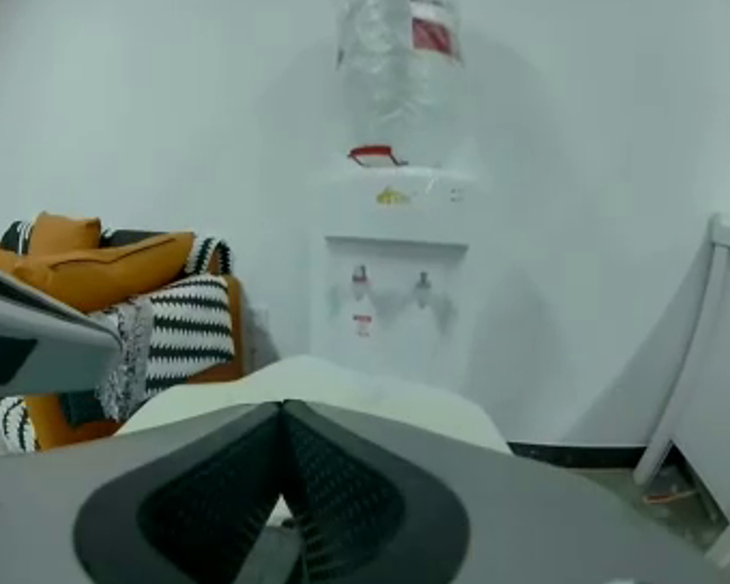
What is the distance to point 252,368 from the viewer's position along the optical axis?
108.4 cm

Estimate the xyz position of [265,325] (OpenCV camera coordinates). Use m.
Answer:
(-0.323, 0.115, 1.030)

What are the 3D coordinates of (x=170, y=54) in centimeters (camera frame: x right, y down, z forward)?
(-64.5, -82.9, 80.5)

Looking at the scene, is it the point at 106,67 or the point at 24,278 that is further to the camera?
the point at 106,67

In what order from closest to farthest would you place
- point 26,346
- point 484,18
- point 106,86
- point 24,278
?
point 26,346 → point 24,278 → point 484,18 → point 106,86

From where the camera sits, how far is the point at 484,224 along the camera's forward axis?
52.8 centimetres

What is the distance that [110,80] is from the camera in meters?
0.861

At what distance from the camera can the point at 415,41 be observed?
480 millimetres

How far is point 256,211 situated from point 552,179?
32.55 inches

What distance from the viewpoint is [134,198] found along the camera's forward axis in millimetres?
987

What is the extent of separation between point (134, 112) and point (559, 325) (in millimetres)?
1572

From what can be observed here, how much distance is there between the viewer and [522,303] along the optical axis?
873 millimetres

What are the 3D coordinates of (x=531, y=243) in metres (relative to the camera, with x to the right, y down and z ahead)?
(0.434, -0.115, 0.824)

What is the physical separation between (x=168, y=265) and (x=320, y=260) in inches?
18.64

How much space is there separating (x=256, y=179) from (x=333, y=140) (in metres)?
0.265

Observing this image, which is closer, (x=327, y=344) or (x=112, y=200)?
(x=327, y=344)

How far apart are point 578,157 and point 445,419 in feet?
2.341

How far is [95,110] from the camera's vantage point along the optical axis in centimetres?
90.7

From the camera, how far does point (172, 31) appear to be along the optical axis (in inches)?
30.64

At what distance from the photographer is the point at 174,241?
31.26 inches

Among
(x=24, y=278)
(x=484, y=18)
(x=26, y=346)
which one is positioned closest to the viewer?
(x=26, y=346)

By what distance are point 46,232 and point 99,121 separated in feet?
1.730

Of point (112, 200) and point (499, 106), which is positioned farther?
point (112, 200)
